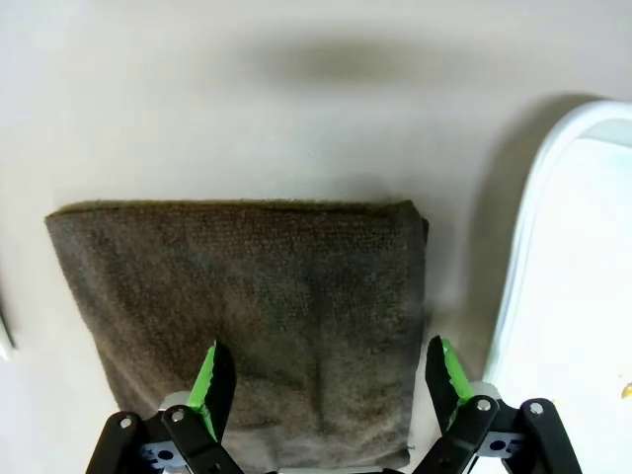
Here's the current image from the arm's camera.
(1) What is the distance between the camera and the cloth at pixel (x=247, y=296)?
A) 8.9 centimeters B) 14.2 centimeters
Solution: B)
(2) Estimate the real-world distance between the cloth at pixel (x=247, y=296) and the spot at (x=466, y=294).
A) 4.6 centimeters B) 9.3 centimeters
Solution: B)
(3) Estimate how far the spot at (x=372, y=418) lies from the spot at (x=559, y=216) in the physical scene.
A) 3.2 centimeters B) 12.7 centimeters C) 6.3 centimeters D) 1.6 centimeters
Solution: B)
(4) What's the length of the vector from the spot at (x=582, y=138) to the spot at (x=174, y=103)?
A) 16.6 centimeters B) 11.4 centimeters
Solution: A)
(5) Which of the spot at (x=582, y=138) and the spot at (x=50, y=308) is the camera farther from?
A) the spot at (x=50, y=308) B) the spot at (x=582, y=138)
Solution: A)
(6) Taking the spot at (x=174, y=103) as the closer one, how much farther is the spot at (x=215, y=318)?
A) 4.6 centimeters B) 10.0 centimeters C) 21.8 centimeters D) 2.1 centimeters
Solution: D)
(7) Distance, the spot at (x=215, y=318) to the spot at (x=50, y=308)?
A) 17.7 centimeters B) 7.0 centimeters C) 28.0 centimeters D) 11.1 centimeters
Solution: D)
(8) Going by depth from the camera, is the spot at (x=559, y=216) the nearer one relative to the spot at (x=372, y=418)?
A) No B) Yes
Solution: B)
